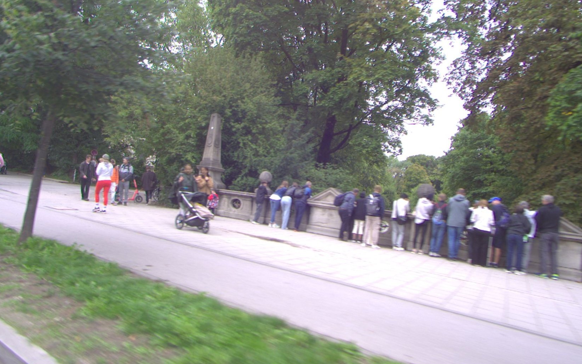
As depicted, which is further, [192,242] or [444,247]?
[444,247]

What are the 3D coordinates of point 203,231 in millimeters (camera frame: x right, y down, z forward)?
(-2251, 1224, 8980)

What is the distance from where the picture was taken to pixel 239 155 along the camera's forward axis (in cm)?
1502

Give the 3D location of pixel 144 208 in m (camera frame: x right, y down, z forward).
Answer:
(-6.00, 1.05, 14.42)

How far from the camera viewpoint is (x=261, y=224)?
1281cm

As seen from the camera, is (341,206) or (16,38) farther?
(341,206)

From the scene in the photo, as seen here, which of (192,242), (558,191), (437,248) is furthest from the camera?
(558,191)

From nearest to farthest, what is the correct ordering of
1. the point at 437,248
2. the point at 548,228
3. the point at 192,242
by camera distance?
the point at 192,242 < the point at 548,228 < the point at 437,248

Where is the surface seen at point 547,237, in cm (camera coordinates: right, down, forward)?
(599, 125, 805)

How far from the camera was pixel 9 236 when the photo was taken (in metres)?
6.12

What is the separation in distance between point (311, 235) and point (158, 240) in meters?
5.18

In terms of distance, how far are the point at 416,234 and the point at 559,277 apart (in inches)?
133

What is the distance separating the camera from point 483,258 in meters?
8.62

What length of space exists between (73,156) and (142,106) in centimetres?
2482

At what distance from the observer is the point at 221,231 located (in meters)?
9.86

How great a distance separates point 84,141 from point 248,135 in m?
16.6

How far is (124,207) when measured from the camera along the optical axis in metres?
13.8

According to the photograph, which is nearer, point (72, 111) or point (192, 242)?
point (72, 111)

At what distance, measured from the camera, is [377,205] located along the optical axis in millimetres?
9749

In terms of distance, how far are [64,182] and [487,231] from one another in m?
26.6

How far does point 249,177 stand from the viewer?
1504cm

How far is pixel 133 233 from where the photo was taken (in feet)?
25.0

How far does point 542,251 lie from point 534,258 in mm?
499
